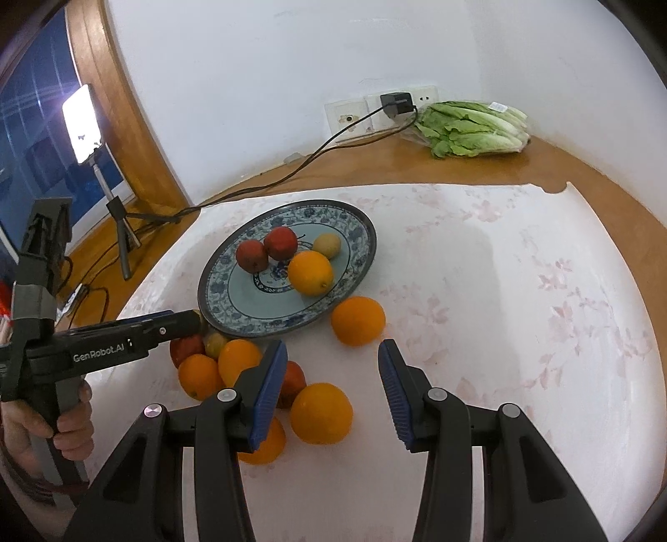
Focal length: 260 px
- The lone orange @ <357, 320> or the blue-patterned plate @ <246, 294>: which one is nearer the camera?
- The lone orange
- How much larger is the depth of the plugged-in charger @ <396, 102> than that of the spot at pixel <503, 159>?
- Approximately 6.9 cm
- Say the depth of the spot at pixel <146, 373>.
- Approximately 19.1 cm
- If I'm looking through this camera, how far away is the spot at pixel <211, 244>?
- Approximately 31.7 cm
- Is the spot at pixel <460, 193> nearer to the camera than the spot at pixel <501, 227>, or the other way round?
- The spot at pixel <501, 227>
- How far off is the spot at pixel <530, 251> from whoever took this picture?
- Approximately 17.7 cm
